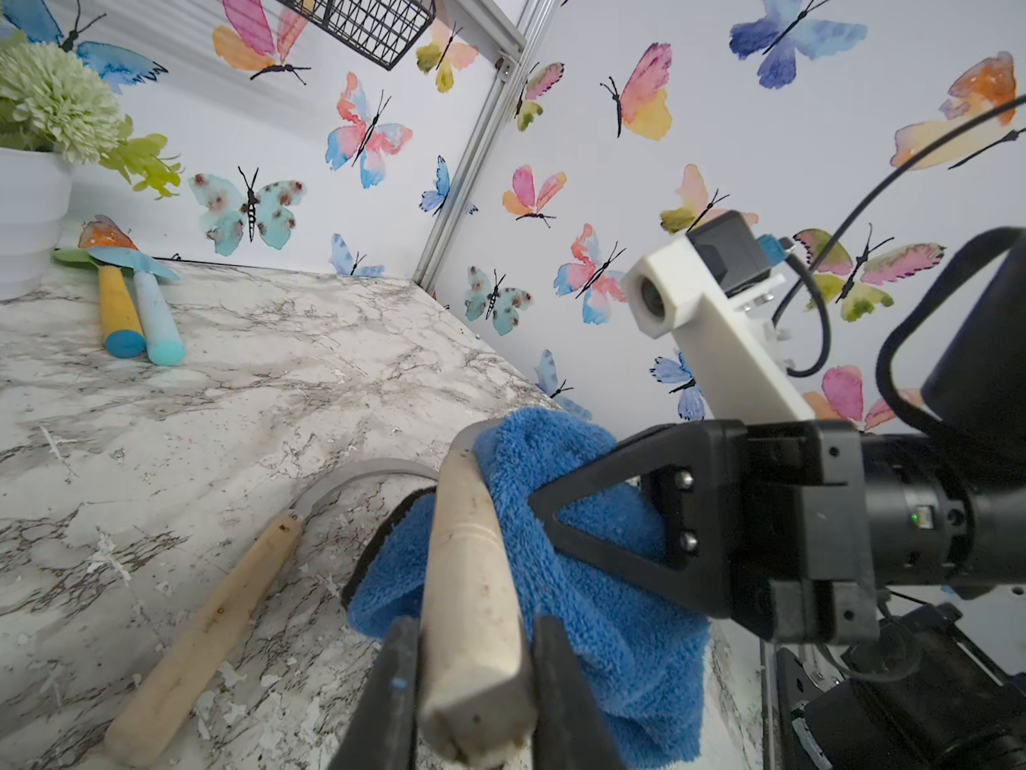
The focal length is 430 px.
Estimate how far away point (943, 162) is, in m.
0.479
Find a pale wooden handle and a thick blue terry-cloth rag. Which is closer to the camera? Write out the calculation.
Pale wooden handle: pixel (148, 723), depth ≈ 17.3 cm
Thick blue terry-cloth rag: pixel (635, 637), depth ≈ 15.0 cm
Depths: 15.0 < 17.3
Closer: thick blue terry-cloth rag
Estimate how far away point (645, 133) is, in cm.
63.9
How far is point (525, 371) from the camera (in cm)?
79.8
